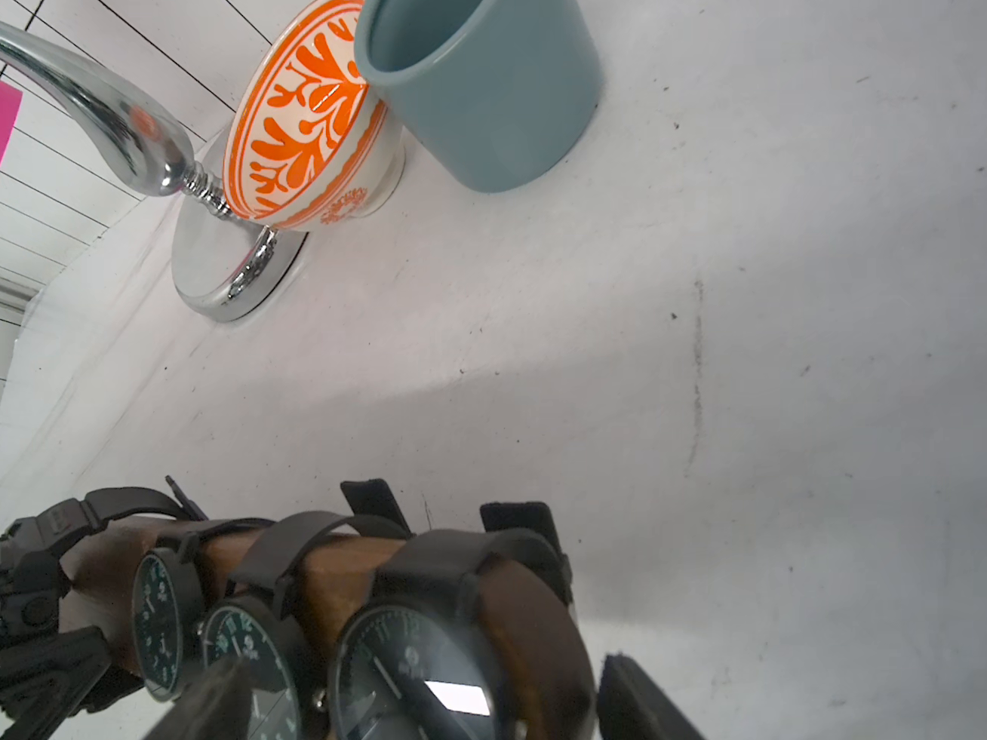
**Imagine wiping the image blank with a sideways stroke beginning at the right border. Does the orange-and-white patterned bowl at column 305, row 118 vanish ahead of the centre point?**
no

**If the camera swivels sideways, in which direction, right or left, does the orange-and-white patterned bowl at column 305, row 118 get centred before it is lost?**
left

